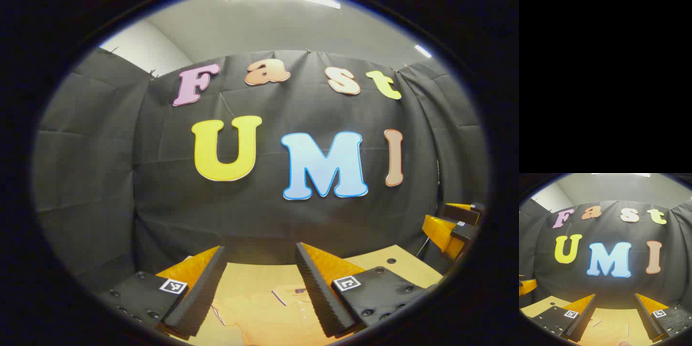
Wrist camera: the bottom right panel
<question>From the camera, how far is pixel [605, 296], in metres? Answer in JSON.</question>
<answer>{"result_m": 0.612}</answer>
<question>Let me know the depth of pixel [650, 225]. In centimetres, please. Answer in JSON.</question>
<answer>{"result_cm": 74.0}</answer>
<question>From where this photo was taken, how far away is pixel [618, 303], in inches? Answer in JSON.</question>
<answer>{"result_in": 23.3}</answer>
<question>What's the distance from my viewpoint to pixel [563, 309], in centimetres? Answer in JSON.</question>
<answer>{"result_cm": 6.9}</answer>
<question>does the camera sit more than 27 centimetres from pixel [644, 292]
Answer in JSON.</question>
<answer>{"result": true}</answer>
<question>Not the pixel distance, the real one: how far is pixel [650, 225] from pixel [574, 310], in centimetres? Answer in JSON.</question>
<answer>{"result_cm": 103.3}</answer>
